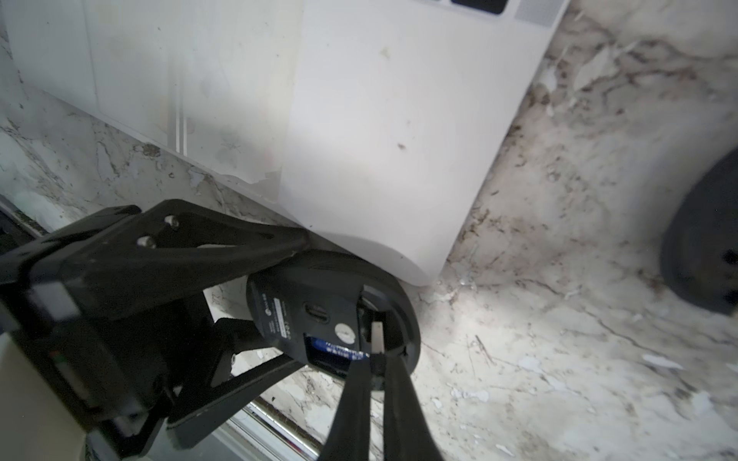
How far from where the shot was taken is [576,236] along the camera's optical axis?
0.095 m

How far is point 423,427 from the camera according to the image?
2.49 inches

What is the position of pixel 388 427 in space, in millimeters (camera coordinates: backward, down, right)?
(-75, 54, 5)

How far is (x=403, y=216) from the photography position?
10.8cm

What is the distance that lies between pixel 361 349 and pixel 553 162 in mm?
102

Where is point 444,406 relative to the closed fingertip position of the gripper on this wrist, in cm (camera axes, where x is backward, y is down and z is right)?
(-5.3, 4.3, 3.7)

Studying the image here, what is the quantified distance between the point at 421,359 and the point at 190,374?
123 mm

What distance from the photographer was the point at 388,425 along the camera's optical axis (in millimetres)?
74

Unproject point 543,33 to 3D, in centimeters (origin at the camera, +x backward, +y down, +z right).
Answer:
(-7.4, -5.2, 5.0)

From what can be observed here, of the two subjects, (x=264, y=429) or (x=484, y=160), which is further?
(x=264, y=429)

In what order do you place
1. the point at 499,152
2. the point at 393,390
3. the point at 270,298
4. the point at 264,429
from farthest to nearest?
the point at 264,429
the point at 270,298
the point at 499,152
the point at 393,390

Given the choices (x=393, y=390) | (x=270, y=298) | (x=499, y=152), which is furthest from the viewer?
(x=270, y=298)

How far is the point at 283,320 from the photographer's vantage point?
12.8 cm

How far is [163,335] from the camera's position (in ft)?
0.396

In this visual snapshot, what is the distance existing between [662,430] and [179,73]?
0.266 metres

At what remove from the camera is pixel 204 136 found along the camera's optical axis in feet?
0.444

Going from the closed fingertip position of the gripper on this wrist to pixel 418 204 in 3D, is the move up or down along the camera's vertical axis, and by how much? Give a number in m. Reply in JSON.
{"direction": "up", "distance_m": 0.060}

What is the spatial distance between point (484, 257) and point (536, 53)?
0.069 m

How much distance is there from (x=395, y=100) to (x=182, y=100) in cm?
11.5

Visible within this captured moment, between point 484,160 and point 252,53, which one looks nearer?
point 484,160

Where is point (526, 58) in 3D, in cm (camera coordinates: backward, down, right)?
(-7.7, -4.8, 4.7)

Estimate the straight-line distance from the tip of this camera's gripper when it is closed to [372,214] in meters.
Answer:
0.061

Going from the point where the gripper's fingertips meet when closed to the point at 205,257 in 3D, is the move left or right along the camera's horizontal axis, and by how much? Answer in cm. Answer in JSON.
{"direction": "left", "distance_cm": 7.1}

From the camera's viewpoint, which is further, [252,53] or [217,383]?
[217,383]

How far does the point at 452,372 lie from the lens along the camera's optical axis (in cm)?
13.7

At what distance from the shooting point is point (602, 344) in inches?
4.13

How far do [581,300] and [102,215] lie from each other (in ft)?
0.709
